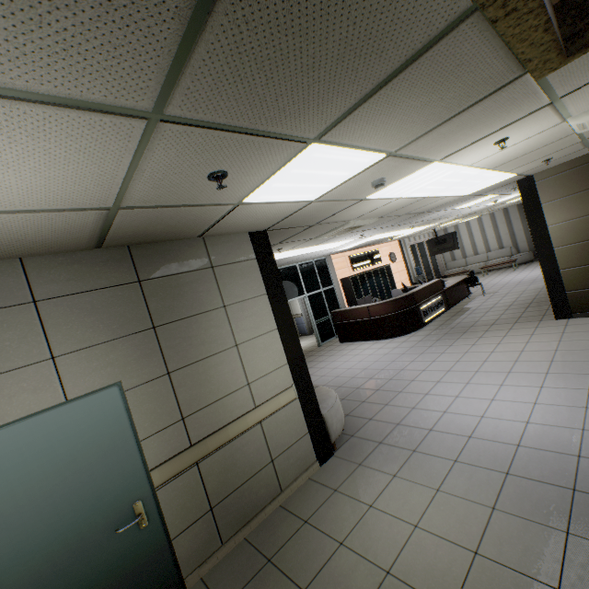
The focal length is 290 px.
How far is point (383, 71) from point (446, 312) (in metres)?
10.6

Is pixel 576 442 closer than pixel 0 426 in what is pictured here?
No

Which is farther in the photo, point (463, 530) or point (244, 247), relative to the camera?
point (244, 247)

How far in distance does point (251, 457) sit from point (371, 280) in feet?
35.4

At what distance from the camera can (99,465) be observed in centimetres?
236

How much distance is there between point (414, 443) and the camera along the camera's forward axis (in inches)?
153

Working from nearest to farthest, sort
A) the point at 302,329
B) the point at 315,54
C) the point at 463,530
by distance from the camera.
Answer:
the point at 315,54 < the point at 463,530 < the point at 302,329

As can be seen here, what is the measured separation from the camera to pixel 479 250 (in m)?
18.1

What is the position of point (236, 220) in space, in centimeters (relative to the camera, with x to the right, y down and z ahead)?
(-63, -80, 318)

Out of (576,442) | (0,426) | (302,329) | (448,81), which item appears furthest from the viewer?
(302,329)

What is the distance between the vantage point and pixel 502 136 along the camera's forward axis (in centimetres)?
304

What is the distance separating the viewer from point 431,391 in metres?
5.13

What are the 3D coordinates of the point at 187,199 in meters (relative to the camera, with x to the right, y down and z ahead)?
(-0.81, -0.72, 2.23)

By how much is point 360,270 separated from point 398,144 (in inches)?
452

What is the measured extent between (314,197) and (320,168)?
2.51 feet

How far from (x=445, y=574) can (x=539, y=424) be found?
228 centimetres

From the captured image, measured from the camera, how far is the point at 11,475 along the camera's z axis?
2076 millimetres

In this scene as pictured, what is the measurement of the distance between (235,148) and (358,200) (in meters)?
2.59

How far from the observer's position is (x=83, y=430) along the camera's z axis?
2336 millimetres

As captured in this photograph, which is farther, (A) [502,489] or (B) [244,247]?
(B) [244,247]

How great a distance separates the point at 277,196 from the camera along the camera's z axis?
9.18ft

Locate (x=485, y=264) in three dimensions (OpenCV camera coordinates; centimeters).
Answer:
(1120, -175, 1727)

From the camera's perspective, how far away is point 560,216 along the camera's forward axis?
6.29 m
